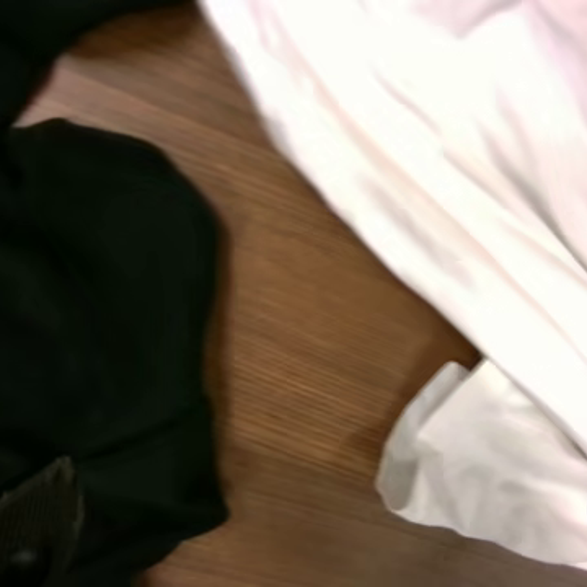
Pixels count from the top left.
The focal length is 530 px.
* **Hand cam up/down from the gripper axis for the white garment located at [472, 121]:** up
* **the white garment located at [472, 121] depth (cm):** 27
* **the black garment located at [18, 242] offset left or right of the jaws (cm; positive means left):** 13
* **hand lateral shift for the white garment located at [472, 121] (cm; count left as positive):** -7
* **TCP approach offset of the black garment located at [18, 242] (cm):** 13
